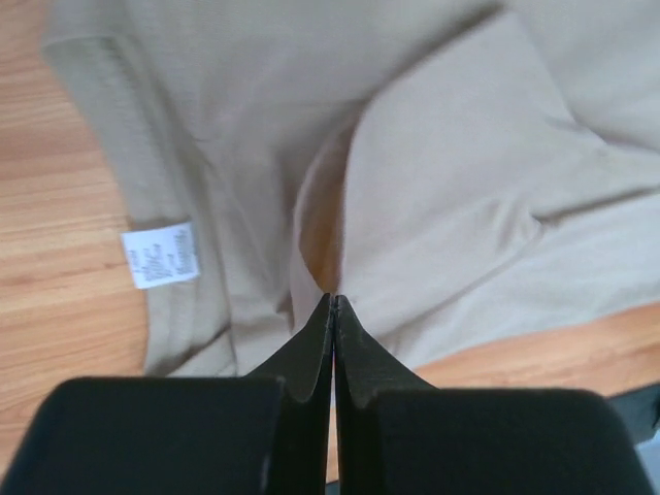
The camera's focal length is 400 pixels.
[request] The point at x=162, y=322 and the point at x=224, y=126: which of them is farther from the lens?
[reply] My answer is the point at x=162, y=322.
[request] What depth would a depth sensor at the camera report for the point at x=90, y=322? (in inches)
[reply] Estimated at 8.1 inches.
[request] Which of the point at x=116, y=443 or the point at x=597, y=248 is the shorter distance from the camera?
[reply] I'd say the point at x=116, y=443.
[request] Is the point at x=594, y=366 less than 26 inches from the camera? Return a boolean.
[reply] True
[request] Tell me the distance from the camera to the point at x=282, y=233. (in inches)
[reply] I'd say 8.0 inches.
